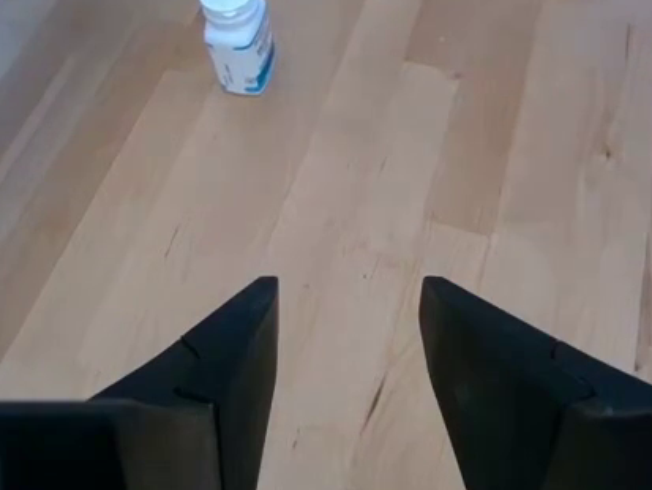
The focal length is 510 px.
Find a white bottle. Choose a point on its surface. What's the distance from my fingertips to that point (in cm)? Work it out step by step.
Where the fingertips would meet: pixel (349, 307), depth ≈ 11.0 cm
White bottle: pixel (236, 30), depth ≈ 35.1 cm
Forward = object depth - fingertip depth = 35.1 - 11.0 = 24.1 cm
Right of the fingertips ≈ -5.5 cm
Down from the fingertips ≈ -14.8 cm
Total distance = √(forward² + right² + down²) = √(24.1² + (-5.5)² + (-14.8)²) = 28.8 cm
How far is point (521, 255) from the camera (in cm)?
33.2
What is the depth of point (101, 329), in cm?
34.1
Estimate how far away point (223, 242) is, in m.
0.359
